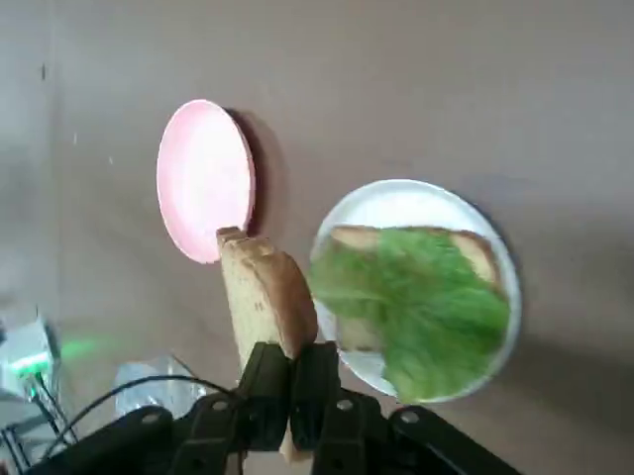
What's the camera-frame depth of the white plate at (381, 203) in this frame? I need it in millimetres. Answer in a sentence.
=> Looking through the camera, the white plate at (381, 203) is about 332 mm away.
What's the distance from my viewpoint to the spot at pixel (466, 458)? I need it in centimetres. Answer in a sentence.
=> The range from the camera to the spot at pixel (466, 458) is 8.2 cm.
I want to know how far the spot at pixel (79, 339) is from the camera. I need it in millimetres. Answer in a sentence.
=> The z-distance from the camera to the spot at pixel (79, 339) is 893 mm.
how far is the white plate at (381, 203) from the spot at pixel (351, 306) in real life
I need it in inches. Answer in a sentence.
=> Measured point to point, the spot at pixel (351, 306) and the white plate at (381, 203) are 3.6 in apart.
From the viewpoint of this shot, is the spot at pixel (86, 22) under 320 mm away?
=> No.
